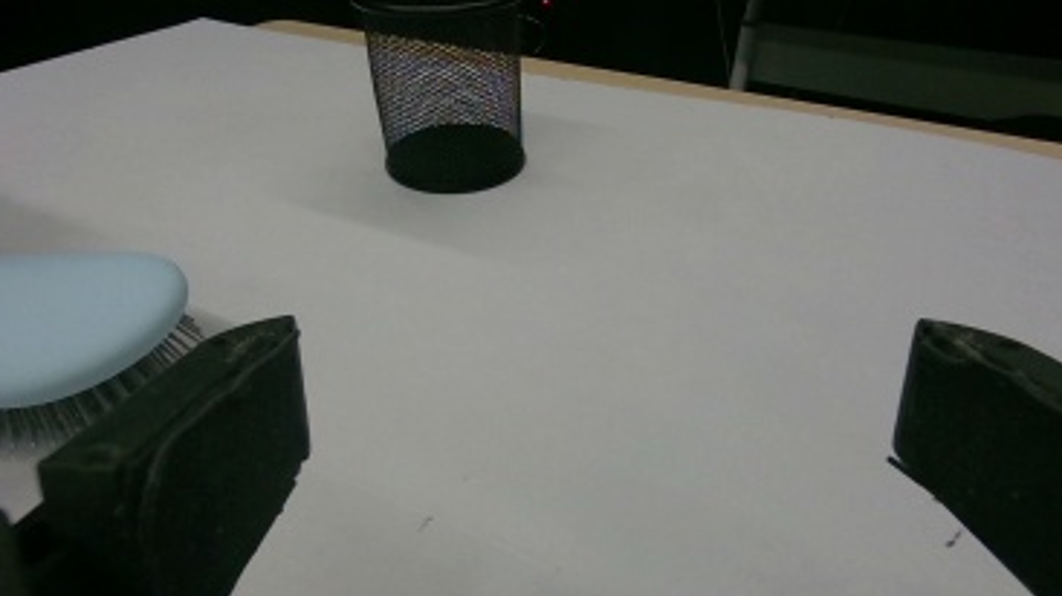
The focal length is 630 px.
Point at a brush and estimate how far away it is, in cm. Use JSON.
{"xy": [59, 328], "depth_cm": 19.2}
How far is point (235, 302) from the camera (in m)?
0.271
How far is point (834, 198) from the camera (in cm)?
34.8
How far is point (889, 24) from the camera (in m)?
1.613
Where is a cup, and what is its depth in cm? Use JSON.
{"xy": [438, 13], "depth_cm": 28.8}
